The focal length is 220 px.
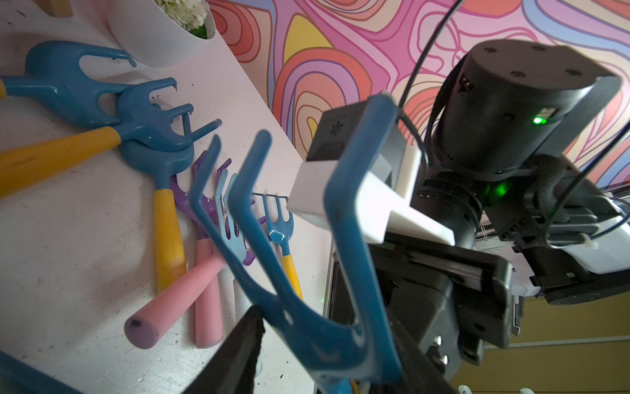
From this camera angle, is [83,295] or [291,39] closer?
[83,295]

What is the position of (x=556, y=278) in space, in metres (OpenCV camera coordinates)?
(0.314, 0.103, 0.287)

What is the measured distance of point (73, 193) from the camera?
0.179m

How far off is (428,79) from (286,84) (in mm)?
327

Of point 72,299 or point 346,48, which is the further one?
point 346,48

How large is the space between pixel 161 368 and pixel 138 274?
0.079 m

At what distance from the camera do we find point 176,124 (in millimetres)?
279

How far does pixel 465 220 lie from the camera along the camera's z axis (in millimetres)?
158

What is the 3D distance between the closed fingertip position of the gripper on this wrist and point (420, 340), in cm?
4.9

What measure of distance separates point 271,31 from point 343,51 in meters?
0.163

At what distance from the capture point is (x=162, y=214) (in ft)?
0.720

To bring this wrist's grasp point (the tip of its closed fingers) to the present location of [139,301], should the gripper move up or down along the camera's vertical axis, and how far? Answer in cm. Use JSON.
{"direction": "down", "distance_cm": 3.9}

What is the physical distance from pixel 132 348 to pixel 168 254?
0.236ft

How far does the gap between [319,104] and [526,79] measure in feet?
1.576

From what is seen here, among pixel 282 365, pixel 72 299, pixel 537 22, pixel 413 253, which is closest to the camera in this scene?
pixel 413 253

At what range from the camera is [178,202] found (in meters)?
0.248

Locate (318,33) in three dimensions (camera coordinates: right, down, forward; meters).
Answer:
(0.006, -0.323, 0.475)

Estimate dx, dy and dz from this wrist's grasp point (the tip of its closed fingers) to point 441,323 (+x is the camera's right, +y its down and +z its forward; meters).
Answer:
(0.062, 0.009, 0.013)

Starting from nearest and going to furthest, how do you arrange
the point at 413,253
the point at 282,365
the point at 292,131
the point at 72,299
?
the point at 413,253 < the point at 72,299 < the point at 282,365 < the point at 292,131

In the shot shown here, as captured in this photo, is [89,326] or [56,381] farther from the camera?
[89,326]

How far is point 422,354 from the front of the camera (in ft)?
0.218

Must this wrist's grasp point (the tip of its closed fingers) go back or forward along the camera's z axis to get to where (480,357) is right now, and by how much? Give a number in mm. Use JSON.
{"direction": "forward", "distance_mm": 30}

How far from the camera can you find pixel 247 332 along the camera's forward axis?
7.8 cm

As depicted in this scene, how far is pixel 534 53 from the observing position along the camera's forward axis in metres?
0.124

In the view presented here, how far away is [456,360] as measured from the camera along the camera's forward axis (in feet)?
0.417

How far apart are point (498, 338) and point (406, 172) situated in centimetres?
10.1

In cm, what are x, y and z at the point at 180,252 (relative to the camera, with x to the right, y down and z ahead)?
(-13.5, 5.5, 21.9)
